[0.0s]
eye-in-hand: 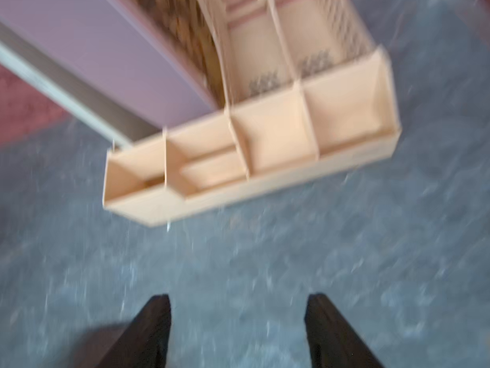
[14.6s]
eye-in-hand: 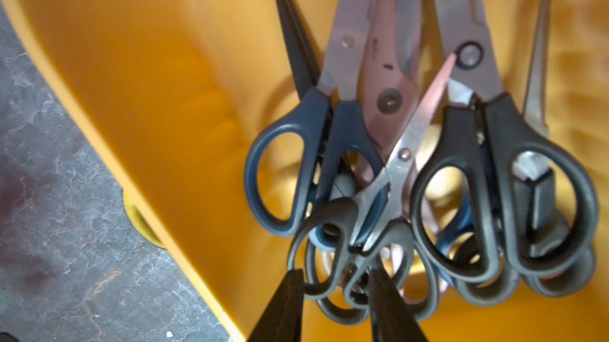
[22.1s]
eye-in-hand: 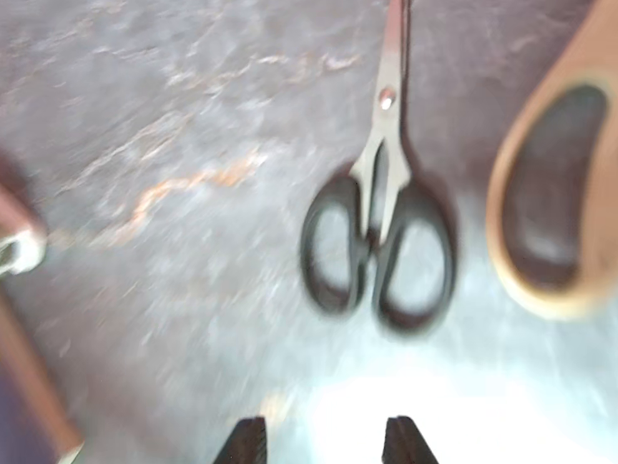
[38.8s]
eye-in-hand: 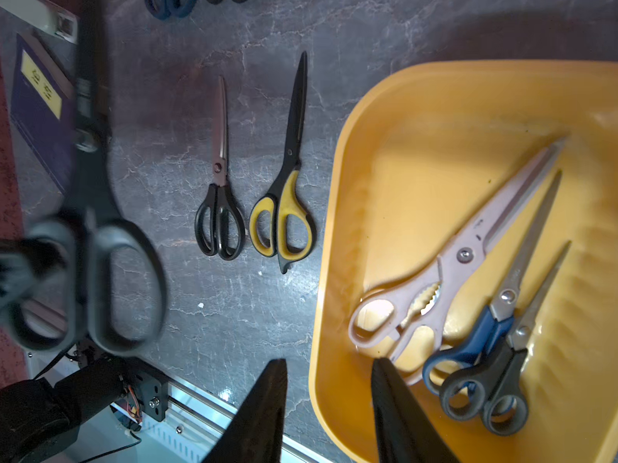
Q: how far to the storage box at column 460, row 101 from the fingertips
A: 164 mm
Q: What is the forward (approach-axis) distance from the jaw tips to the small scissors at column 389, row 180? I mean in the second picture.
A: 26 mm
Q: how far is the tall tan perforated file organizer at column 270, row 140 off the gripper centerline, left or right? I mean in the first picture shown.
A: right: 42 mm
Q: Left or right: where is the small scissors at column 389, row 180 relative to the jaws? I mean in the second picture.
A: right
